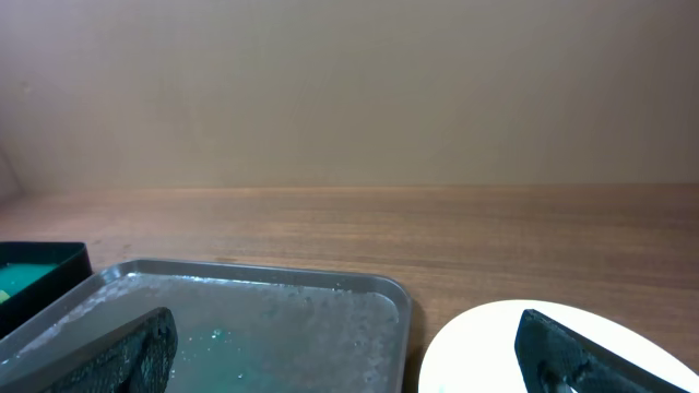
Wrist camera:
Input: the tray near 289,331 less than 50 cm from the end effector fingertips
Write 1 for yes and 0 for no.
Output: 1
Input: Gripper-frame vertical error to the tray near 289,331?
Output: down 19.4 cm
